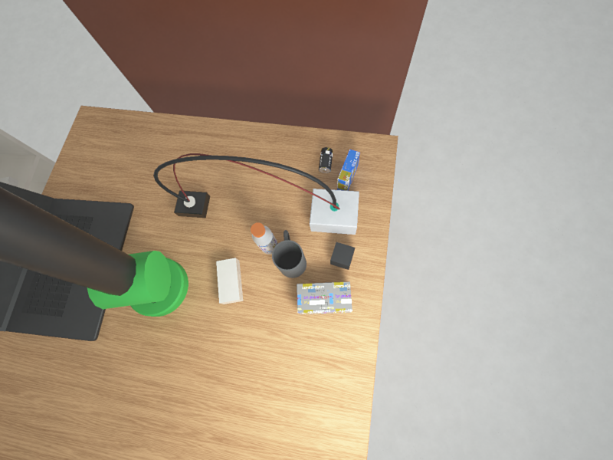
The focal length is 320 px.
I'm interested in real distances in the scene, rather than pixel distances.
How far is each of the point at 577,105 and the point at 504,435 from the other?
1.806 meters

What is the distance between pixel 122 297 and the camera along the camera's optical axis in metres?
0.644

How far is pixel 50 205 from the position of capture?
89.2 centimetres

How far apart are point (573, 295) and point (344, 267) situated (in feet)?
4.663

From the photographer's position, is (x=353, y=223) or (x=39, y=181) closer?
(x=353, y=223)

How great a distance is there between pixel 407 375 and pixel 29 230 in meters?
1.507

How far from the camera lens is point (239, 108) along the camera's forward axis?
1257mm

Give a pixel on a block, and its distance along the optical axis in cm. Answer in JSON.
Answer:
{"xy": [229, 281], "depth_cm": 76.5}

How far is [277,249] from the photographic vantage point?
735mm

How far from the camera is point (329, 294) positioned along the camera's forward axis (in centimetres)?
70.2

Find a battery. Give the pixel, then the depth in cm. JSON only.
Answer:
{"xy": [326, 160], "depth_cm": 84.3}

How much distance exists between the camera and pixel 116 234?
850 millimetres

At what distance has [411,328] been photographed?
60.74 inches

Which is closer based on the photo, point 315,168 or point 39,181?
point 315,168

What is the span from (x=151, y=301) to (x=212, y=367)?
0.698ft

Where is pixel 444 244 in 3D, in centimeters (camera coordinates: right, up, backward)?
(71.0, -7.7, -165.3)

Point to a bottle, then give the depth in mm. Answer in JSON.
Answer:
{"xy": [263, 238], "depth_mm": 707}

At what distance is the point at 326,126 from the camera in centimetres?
127.5

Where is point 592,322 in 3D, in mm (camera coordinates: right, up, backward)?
(1331, -429, -1488)

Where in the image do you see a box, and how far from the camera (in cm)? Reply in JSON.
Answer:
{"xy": [324, 298], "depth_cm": 70.1}

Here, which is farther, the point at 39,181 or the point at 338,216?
the point at 39,181
